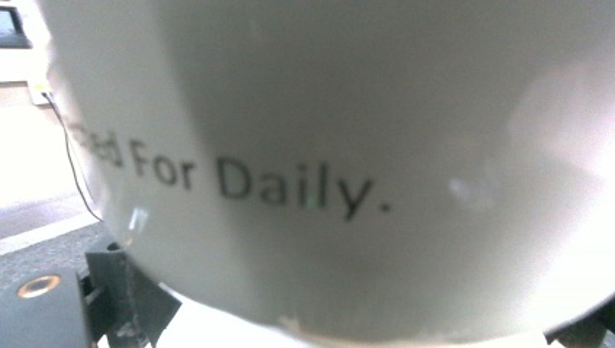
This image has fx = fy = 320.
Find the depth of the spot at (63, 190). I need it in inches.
55.9in
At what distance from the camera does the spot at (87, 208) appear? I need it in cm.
147.7cm
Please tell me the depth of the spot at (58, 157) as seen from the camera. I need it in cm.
133.5cm
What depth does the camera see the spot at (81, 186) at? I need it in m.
1.458m
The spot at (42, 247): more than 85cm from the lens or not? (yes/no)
yes
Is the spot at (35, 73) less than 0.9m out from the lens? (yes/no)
no
